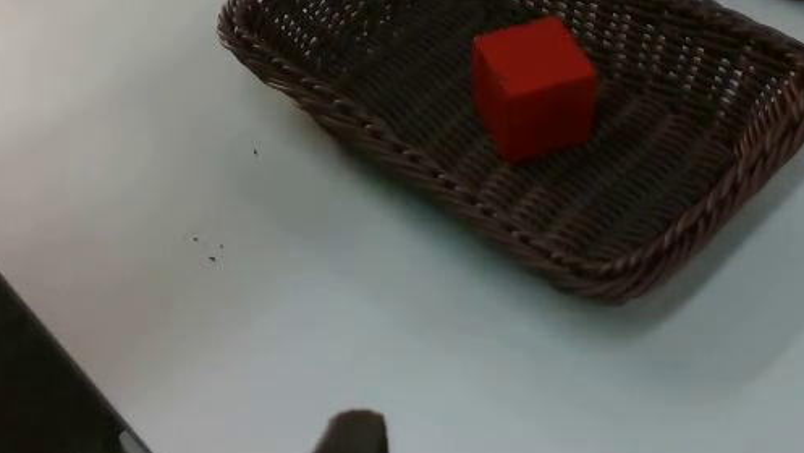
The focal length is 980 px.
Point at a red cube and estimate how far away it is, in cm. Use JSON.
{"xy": [534, 75], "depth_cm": 49.5}
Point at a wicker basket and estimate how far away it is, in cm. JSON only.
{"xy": [361, 26], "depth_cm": 60.0}
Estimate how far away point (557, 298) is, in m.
0.481
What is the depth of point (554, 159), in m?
0.524
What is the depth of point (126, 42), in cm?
63.1
